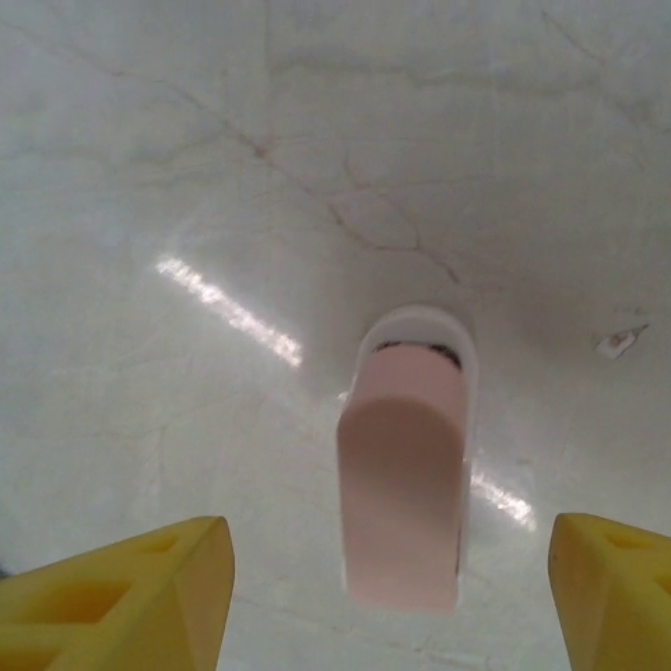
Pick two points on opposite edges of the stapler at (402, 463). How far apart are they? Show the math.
Physical span ≈ 6.3 cm
Edges: (393, 607), (414, 305)
Apparent span = √((414 − 393)² + (607 − 305)²) = 303 px
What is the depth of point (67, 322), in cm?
13.9
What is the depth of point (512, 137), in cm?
11.1
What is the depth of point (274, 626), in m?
0.160
